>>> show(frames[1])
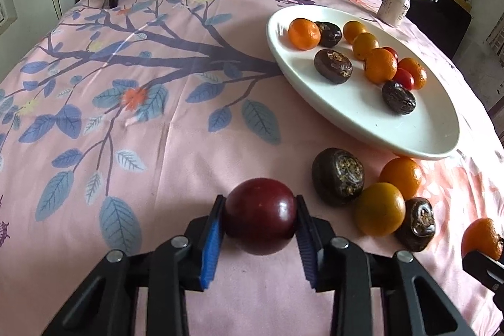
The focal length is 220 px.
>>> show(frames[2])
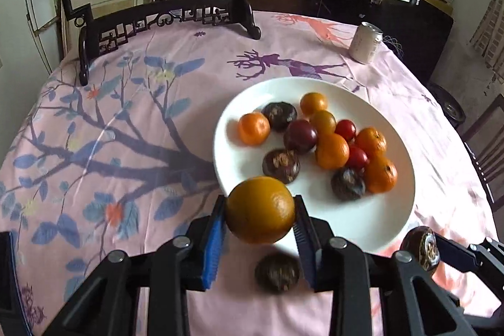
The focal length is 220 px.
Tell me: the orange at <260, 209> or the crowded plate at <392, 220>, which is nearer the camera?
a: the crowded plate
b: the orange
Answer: b
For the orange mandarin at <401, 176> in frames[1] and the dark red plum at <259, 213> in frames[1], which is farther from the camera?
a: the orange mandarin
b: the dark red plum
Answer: a
